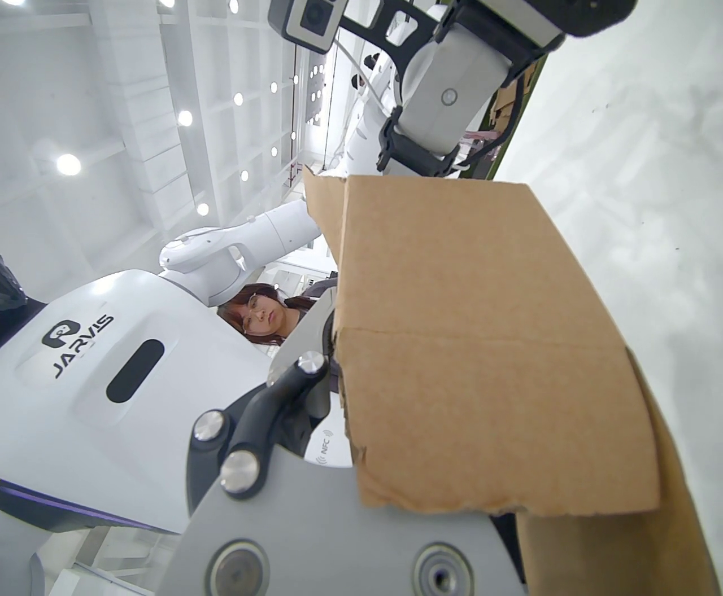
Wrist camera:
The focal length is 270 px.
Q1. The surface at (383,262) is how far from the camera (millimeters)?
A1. 84 mm

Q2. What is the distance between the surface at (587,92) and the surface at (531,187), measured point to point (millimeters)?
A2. 132 mm

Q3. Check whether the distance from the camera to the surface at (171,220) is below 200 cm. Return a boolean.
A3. False

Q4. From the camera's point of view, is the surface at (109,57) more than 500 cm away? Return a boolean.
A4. False

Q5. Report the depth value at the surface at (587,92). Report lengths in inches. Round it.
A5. 12 in

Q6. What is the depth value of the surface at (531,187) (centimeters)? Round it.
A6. 40 cm

